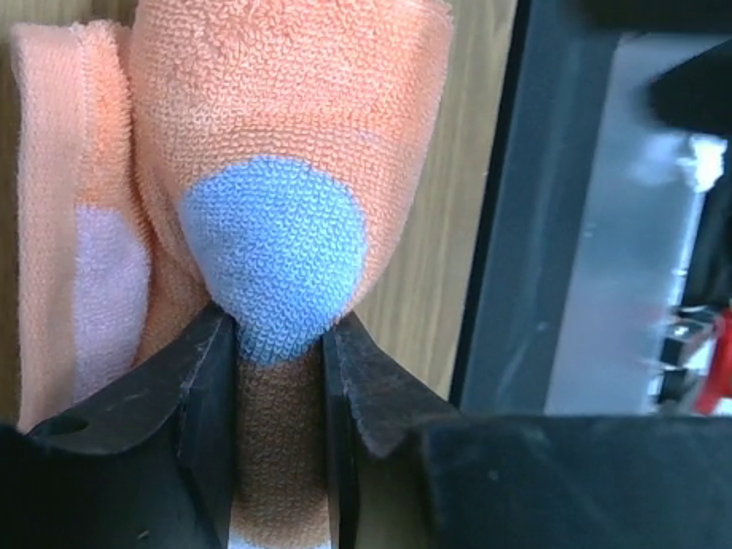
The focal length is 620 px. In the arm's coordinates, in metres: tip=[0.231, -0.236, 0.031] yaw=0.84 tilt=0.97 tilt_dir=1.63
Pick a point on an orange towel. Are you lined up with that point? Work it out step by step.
Orange towel: at (284, 86)
Going straight down, the gripper lands at: (215, 282)
Offset right in the picture ≈ -0.018 m (measured in the arm's xy plane; from this camera angle, the point appears right of the landing spot)
Offset up in the picture ≈ 0.053 m
Picture right, in the arm's axes = (cos(yaw), sin(yaw)) = (cos(0.84), sin(0.84)) = (0.667, 0.745)
Picture up, in the arm's axes = (-sin(yaw), cos(yaw)) = (-0.745, 0.667)
Move = offset right × picture right + offset up × picture up = -0.018 × (0.667, 0.745) + 0.053 × (-0.745, 0.667) = (-0.051, 0.022) m
Target = tip + move = (0.231, -0.236) + (-0.051, 0.022) = (0.180, -0.214) m
Distance to move = √((-0.051)² + 0.022²) = 0.056 m
Lined up (within 0.02 m)? 0.056 ≥ 0.02, so no
